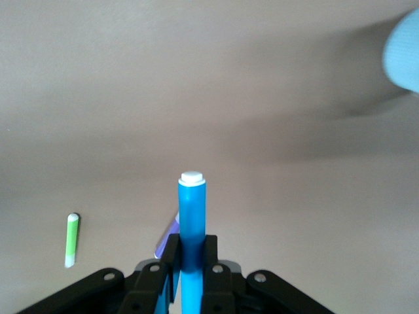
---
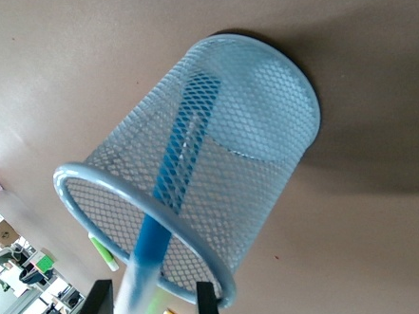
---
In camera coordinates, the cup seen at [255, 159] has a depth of 14.5 cm.
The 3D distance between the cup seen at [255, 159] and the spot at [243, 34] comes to 6.4 cm.
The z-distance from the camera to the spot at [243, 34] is 17.3 cm.
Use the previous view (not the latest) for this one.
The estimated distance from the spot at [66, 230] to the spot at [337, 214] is 43.9 cm.
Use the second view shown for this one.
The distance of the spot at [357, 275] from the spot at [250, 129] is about 16.1 cm.
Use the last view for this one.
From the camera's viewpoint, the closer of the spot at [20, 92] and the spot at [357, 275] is the spot at [357, 275].
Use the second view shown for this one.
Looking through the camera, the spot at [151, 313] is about 84.6 cm away.
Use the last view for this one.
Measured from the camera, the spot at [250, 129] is 14.4 cm away.
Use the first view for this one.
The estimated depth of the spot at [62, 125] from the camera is 33.9 cm.
